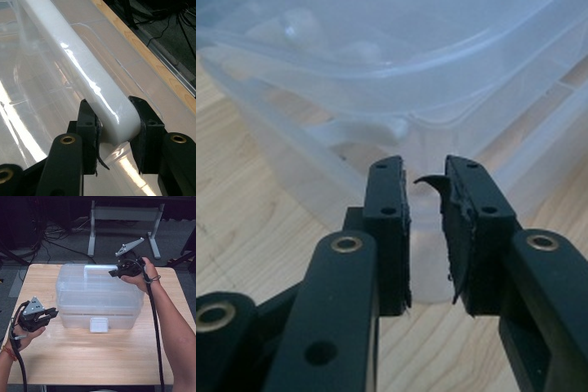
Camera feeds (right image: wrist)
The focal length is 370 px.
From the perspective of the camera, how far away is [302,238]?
0.804ft

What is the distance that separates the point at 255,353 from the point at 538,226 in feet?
0.690

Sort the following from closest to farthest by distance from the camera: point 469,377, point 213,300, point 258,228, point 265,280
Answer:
point 213,300 < point 469,377 < point 265,280 < point 258,228

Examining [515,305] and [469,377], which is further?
[469,377]

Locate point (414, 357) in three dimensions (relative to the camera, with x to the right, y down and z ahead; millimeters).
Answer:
(12, 86, 193)

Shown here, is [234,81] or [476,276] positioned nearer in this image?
[476,276]

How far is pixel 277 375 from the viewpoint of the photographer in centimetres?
4.9

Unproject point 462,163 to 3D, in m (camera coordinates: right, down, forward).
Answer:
(0.022, -0.010, 0.112)

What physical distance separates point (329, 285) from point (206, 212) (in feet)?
0.766

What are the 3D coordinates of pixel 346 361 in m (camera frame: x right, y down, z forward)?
(-0.006, 0.023, 0.051)

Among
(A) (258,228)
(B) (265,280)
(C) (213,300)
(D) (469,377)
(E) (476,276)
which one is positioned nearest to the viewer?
(C) (213,300)

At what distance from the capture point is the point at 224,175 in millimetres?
286

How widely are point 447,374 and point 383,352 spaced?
0.035 metres

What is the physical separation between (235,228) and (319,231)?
6.0 centimetres

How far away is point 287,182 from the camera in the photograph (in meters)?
0.258

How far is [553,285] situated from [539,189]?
0.598 ft

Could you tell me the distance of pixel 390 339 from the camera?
0.655ft

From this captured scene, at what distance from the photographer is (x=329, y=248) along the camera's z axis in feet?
0.252

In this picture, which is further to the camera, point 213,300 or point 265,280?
point 265,280

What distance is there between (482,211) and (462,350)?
0.135m

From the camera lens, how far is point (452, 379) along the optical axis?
185 millimetres

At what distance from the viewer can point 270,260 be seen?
0.237 m

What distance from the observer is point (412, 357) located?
0.633 ft
